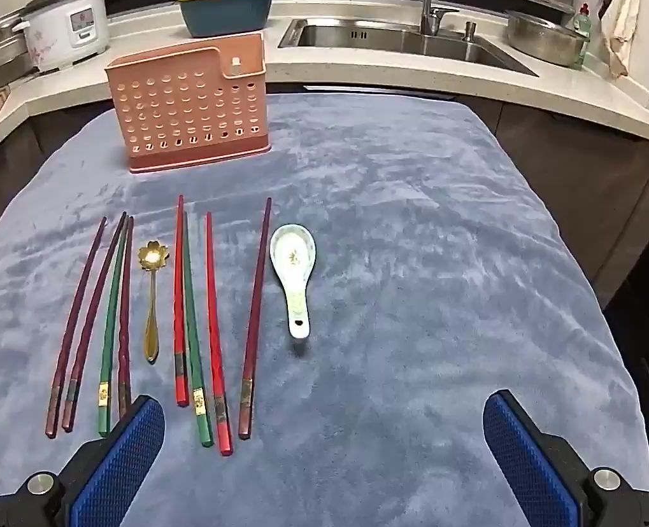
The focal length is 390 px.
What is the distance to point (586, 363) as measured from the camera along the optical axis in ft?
0.831

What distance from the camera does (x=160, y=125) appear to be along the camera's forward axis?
0.426 meters

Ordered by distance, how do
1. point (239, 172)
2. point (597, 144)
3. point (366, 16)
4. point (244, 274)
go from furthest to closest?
1. point (366, 16)
2. point (597, 144)
3. point (239, 172)
4. point (244, 274)

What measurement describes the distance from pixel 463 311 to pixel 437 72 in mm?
539

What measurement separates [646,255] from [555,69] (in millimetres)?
571

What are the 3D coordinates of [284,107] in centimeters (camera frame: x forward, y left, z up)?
(59.2, 6.3, 24.8)

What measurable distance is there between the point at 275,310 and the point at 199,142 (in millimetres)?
266

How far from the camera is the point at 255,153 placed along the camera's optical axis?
48.0 cm

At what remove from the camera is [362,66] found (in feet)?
2.123

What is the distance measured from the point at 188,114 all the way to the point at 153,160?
0.077m

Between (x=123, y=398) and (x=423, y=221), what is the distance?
0.988 ft

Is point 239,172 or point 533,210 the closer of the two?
point 533,210

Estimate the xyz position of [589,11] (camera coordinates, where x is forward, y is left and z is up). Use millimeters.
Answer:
(885, -869, 856)

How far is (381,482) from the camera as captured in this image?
204 millimetres

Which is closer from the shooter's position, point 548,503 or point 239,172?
point 548,503

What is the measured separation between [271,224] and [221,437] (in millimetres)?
205

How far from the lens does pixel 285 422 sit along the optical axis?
0.762 feet

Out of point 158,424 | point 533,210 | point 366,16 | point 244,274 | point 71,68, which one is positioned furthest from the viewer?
point 366,16

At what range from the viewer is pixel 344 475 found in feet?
0.680

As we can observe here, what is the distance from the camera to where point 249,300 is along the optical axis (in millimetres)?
305

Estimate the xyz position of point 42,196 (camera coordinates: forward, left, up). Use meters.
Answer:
(0.432, 0.382, 0.097)

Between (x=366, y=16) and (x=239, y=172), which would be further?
(x=366, y=16)

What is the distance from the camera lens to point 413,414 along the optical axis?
23.5 cm
